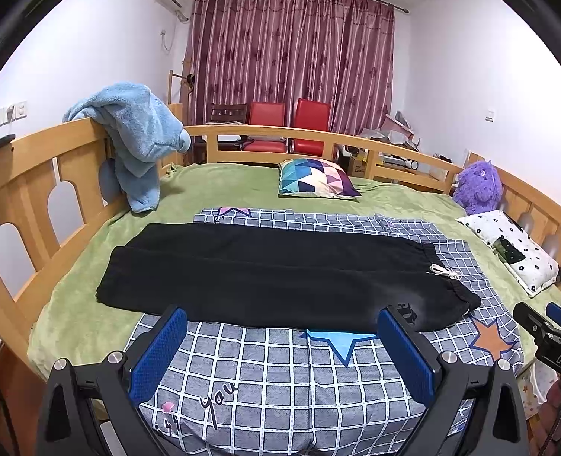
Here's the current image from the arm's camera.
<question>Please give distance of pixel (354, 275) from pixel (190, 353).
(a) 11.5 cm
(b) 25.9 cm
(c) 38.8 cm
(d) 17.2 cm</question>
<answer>c</answer>
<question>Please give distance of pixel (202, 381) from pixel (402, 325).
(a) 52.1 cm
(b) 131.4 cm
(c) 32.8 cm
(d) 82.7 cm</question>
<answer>c</answer>
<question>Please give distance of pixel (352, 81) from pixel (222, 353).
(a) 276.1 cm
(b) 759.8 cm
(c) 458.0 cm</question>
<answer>a</answer>
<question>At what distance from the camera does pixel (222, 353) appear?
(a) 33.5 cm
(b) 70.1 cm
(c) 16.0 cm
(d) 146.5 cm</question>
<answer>a</answer>
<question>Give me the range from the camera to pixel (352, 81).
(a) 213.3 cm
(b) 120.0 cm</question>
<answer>a</answer>
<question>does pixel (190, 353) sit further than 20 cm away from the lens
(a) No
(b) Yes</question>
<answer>b</answer>
